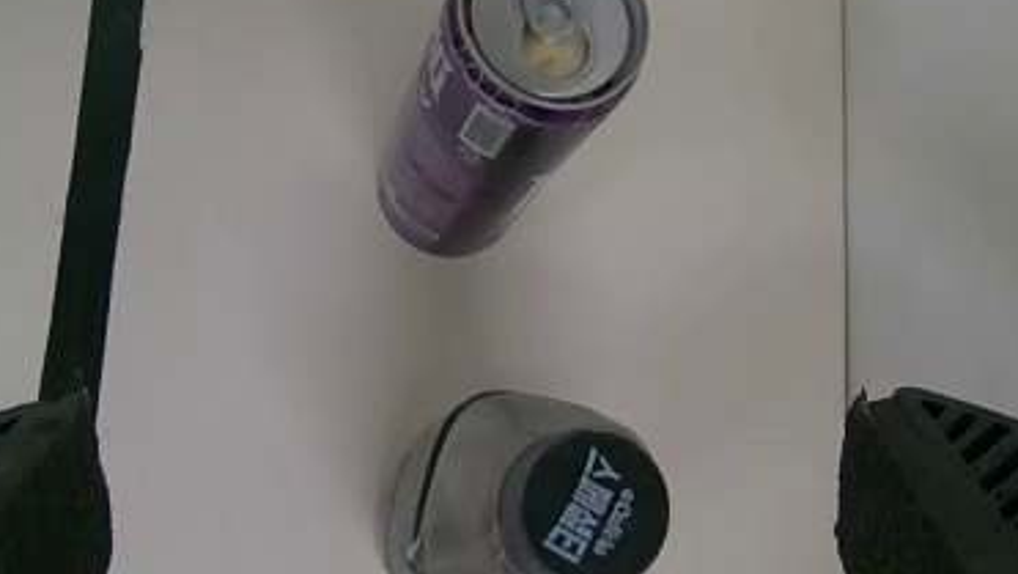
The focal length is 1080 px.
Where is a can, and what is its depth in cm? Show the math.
Location: (533, 56)
Endpoints: (427, 53), (589, 135)
Apparent size = √((589 − 427)² + (135 − 53)²) = 182 px
Actual size ≈ 5.1 cm
Distance from the camera = focal length × actual size ÷ apparent size = 1080 × 5.1 ÷ 182 = 30.3 cm
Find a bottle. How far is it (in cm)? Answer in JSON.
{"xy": [528, 523], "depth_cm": 25.3}
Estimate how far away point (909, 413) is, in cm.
10.7
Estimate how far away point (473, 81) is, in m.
0.290
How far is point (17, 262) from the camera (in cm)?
38.3
